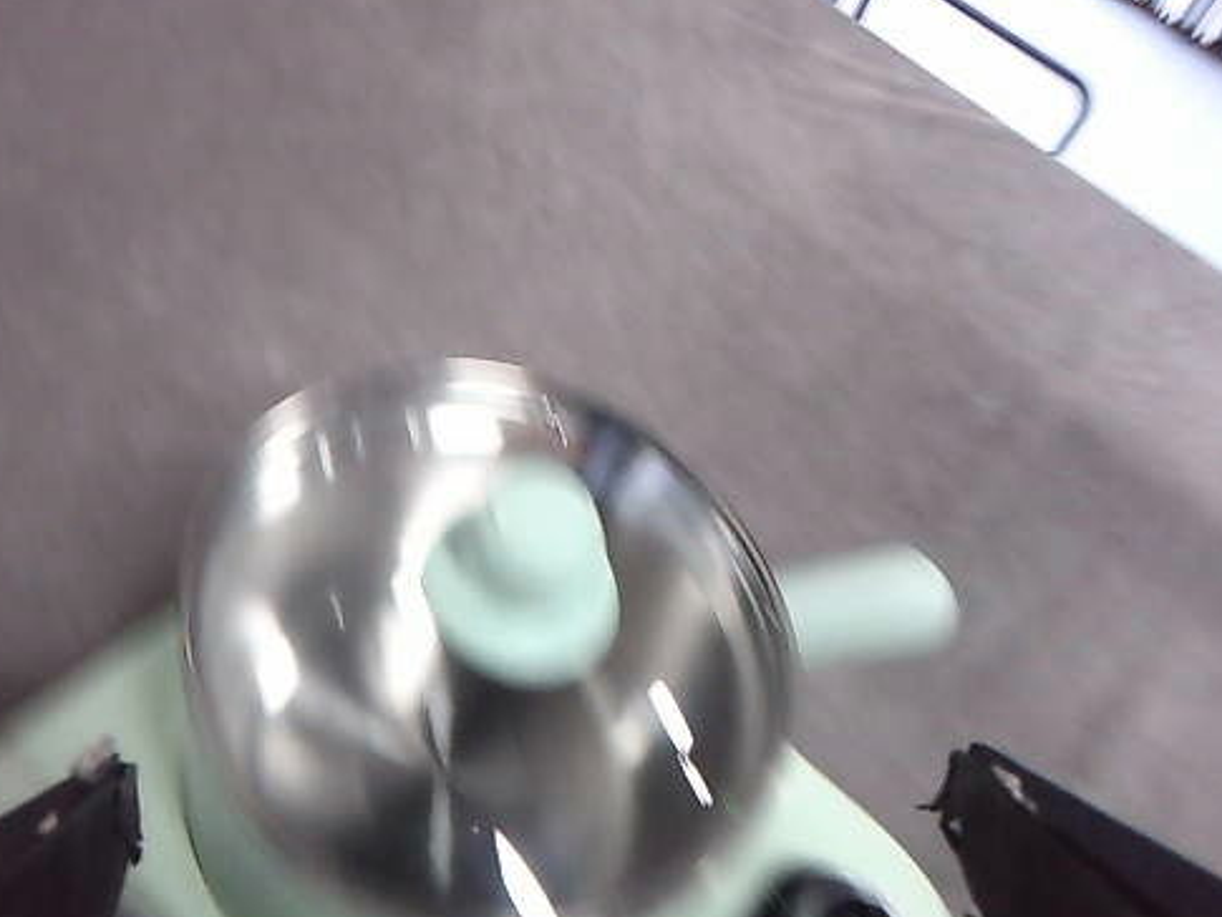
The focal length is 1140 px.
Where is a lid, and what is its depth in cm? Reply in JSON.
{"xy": [505, 638], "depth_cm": 26.8}
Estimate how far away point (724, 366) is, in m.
0.584
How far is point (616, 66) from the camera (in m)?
0.722
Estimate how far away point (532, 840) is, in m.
0.263
